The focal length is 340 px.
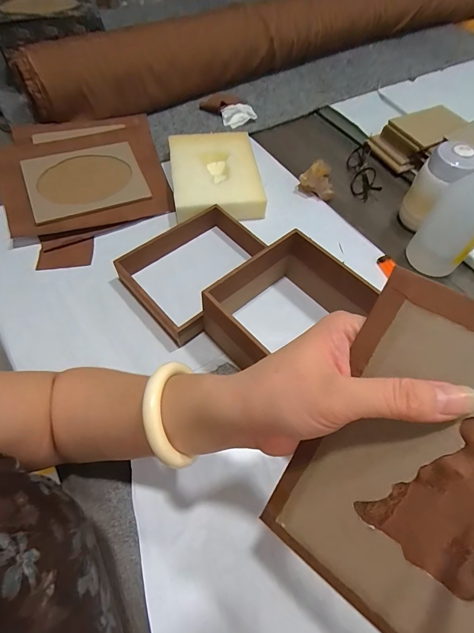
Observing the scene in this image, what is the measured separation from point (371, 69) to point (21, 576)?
1.22 metres

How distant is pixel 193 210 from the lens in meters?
0.56

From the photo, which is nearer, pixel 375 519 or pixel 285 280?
pixel 375 519

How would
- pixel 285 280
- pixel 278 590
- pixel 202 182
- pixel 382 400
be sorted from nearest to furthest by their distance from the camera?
pixel 382 400 < pixel 278 590 < pixel 285 280 < pixel 202 182

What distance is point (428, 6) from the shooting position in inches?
45.06

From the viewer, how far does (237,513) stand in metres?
0.36

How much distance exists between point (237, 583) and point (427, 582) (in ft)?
0.72

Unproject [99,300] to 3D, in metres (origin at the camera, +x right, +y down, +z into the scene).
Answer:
(-0.210, -0.024, 0.518)

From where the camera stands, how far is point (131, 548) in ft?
1.12

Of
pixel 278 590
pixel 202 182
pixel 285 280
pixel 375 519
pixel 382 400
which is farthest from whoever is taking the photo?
pixel 202 182

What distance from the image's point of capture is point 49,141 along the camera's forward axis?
0.62 meters

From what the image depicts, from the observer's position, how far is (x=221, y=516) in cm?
36.1

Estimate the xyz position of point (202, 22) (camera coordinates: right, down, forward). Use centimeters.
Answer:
(-7.8, -66.2, 76.6)

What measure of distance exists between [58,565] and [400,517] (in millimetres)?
213

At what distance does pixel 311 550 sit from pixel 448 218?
473 millimetres

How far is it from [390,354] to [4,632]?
249 mm

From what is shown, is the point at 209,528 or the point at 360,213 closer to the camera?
the point at 209,528

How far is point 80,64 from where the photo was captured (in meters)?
0.72

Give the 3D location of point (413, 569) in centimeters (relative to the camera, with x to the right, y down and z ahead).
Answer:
(9.5, 13.6, 18.3)

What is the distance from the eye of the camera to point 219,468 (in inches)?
14.87

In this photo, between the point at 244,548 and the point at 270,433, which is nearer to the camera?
the point at 270,433

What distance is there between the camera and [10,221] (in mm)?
529

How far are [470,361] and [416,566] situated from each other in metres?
0.12
